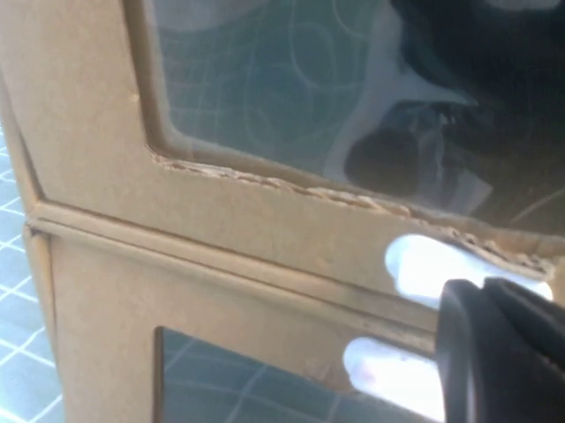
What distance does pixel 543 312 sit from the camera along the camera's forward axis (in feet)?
0.292

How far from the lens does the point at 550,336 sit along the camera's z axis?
7.6cm

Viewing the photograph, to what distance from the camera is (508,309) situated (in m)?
0.090

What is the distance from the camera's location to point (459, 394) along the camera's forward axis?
0.100 meters

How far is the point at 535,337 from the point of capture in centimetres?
7.5

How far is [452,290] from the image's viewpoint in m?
0.109

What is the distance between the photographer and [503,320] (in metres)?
0.084

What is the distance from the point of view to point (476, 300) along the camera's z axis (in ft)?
0.309
